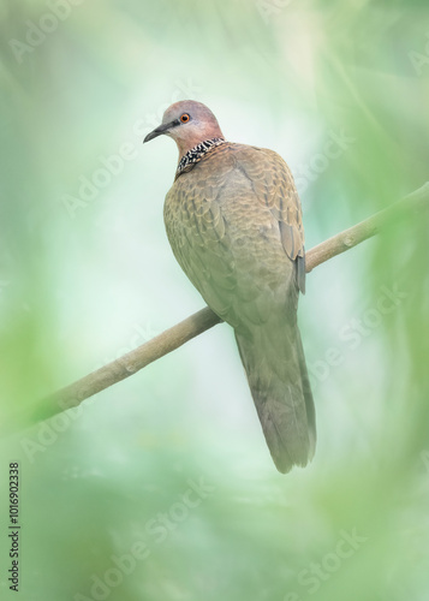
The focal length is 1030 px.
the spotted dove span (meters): 0.289
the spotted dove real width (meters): 0.088
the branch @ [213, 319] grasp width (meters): 0.013
